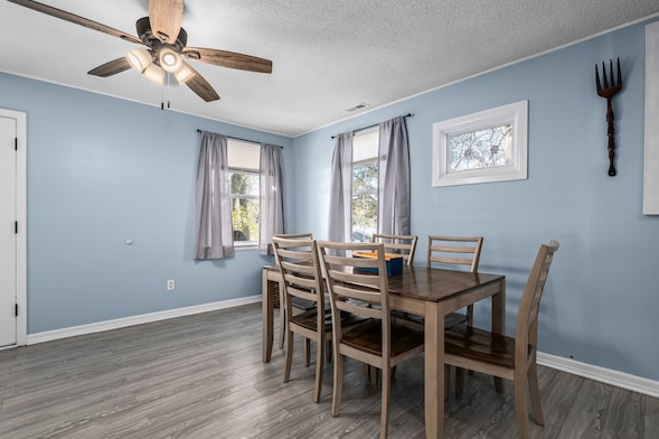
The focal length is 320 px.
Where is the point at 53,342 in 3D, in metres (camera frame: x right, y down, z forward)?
(-2.70, 1.20, 3.17)

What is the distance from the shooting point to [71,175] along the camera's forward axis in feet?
10.9

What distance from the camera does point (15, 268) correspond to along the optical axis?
3050 mm

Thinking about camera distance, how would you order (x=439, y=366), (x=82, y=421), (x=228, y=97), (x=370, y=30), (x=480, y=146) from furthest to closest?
(x=228, y=97) > (x=480, y=146) > (x=370, y=30) > (x=82, y=421) > (x=439, y=366)

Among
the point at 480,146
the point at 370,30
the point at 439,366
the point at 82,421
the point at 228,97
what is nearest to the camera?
the point at 439,366

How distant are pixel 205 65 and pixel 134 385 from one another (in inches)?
103

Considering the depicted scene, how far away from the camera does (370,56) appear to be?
2.70 metres

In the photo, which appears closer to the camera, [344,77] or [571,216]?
[571,216]

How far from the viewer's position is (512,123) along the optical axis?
111 inches

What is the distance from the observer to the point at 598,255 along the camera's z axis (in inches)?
91.9

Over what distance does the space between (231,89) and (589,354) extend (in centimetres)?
395

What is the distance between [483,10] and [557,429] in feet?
8.48

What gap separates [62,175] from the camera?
10.8 feet

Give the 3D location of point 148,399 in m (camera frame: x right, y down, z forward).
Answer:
(-1.20, 1.19, 2.13)

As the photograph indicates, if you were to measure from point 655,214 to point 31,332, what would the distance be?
5.28m

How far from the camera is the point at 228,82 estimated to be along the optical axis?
3195 mm

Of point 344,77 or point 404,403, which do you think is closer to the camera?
point 404,403

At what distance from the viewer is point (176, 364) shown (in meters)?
2.65

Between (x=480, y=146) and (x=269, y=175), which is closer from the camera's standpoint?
(x=480, y=146)

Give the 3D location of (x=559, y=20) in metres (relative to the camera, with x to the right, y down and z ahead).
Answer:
(1.60, -1.38, 2.19)

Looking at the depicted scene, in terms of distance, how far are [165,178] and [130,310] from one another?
5.19ft

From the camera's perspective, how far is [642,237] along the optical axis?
7.09 feet

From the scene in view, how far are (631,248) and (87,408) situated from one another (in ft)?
12.4
